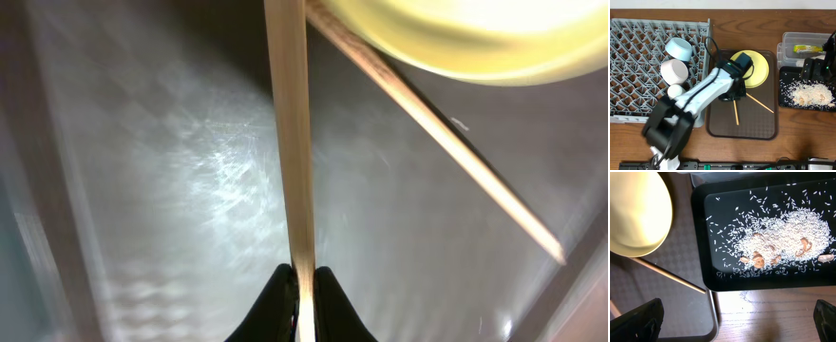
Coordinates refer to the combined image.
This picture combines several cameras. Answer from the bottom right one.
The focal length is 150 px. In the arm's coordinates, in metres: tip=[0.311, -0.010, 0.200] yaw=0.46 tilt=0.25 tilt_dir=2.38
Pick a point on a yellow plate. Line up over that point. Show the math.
Yellow plate: pixel (628, 214)
Going straight down, the gripper lands at: (746, 254)
Offset right in the image ≈ -0.240 m
Offset up in the image ≈ 0.077 m
Image right, in the arm's axes = (cos(yaw), sin(yaw)) = (cos(0.46), sin(0.46)) = (0.896, 0.444)
Image up, in the arm's axes = (-sin(yaw), cos(yaw)) = (-0.444, 0.896)
Move = offset right * image right + offset up * image up = -0.240 * (0.896, 0.444) + 0.077 * (-0.444, 0.896) = (-0.249, -0.038) m
New position = tip + move = (0.311, -0.010) + (-0.249, -0.038) = (0.062, -0.048) m
Length of the move = sqrt((-0.249)^2 + (-0.038)^2) = 0.252 m
Already lined up (within 0.02 m)? 0.252 >= 0.02, so no
